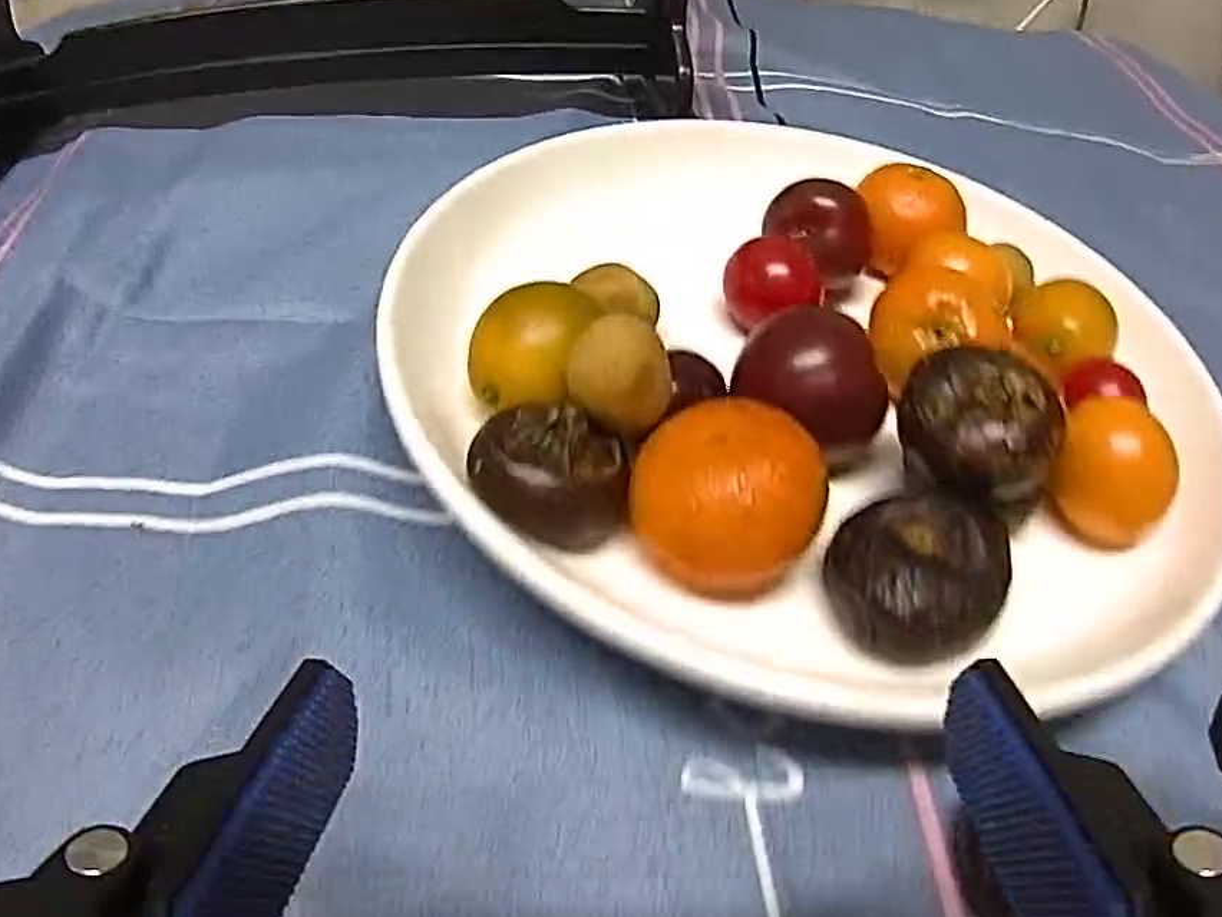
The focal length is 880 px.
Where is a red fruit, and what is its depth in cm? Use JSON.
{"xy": [773, 274], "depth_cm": 26.0}
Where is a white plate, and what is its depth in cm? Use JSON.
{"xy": [1092, 624], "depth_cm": 19.8}
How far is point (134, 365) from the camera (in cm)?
24.7
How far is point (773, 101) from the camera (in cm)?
43.2
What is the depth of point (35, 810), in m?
0.144
